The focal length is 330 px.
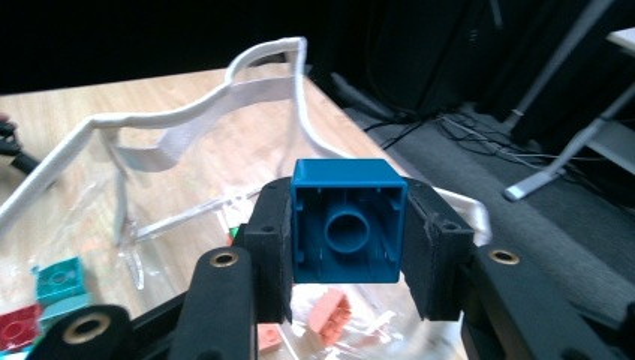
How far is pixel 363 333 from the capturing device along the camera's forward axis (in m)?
0.319

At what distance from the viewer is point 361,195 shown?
0.311ft

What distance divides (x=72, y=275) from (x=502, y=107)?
2.234 meters

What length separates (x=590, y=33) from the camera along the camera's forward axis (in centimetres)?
148.1

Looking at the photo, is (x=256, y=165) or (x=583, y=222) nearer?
(x=256, y=165)

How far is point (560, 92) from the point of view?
5.384 feet

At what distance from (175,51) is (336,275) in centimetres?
134.3

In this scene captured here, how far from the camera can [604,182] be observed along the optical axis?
1.672 m

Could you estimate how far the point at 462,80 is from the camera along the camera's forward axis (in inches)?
67.54

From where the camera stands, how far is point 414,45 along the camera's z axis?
57.69 inches

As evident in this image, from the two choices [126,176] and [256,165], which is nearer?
[126,176]

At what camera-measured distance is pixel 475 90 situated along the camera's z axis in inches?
77.14

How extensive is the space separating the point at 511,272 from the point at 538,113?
81.91 inches

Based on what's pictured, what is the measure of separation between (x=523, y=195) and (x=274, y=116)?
4.722 ft

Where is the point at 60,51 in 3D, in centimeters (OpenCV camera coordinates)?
(-77.6, -38.8, 98.1)

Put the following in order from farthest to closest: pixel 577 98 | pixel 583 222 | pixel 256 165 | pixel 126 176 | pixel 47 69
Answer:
pixel 577 98 → pixel 583 222 → pixel 47 69 → pixel 256 165 → pixel 126 176

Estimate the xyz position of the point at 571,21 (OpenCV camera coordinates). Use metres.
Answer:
(1.269, -0.789, 1.617)
